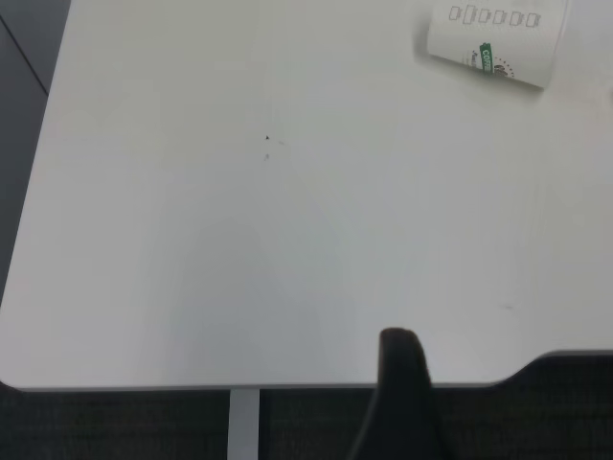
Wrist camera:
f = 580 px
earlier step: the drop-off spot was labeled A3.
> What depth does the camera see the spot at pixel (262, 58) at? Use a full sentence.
The camera sees the spot at pixel (262, 58) at a depth of 60.2 centimetres.
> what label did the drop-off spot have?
the drop-off spot was labeled A3.
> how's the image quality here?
it's evenly lit but a bit soft, and the dark finger at the bottom is blurry.
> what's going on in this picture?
a mostly empty white tabletop seen from above, with a white paper cup with a green logo near the top right and a dark, blurry gripper finger at the bottom edge.
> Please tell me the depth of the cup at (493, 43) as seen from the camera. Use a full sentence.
In camera coordinates, the cup at (493, 43) has a depth of 55.8 centimetres.
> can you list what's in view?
white table, paper cup, dark gripper finger, dark floor
